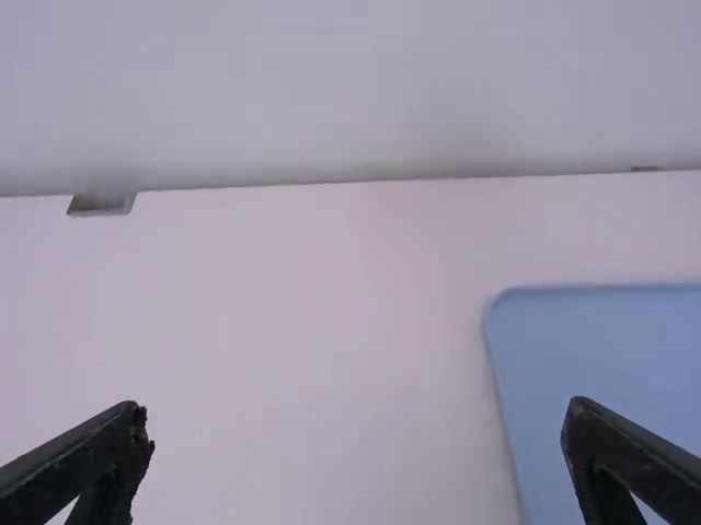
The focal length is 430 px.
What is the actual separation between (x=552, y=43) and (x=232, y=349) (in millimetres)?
362

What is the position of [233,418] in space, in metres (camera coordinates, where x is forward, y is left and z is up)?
(0.313, 0.086, -0.111)

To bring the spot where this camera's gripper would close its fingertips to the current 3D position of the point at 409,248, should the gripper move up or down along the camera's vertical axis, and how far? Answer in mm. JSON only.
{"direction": "up", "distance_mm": 52}

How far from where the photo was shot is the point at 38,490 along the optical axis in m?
0.065

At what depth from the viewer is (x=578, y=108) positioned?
0.404 meters

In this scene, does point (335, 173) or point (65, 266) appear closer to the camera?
point (65, 266)

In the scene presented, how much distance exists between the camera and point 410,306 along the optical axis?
14.27 inches

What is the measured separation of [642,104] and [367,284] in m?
0.312

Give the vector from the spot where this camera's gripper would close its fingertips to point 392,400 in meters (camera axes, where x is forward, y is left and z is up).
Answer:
(0.224, -0.030, -0.064)

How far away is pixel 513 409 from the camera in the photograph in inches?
12.26

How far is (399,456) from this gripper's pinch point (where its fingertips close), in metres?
0.227

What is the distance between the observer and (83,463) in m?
0.074

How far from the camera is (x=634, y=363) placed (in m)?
0.329

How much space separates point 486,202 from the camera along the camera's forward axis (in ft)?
1.396

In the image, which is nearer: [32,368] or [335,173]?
[32,368]

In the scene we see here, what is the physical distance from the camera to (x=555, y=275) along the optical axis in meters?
0.377

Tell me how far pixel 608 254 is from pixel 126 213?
1.516 ft

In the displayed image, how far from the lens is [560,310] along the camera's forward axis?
1.168ft

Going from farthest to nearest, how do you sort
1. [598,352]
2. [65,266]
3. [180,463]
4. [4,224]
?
[4,224] → [65,266] → [598,352] → [180,463]

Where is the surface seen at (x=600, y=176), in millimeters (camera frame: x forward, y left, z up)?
(443, -259, 95)

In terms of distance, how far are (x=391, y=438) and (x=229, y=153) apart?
31.1 cm

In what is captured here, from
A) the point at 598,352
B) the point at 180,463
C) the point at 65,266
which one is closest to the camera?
the point at 180,463

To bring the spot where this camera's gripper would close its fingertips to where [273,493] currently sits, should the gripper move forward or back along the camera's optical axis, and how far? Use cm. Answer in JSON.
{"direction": "forward", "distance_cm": 19.1}

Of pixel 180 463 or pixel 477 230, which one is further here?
pixel 477 230

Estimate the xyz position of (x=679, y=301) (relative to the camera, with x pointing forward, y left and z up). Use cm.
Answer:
(35.9, -27.6, -2.8)

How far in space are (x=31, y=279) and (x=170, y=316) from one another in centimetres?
14.3

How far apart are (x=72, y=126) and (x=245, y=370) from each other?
0.953 feet
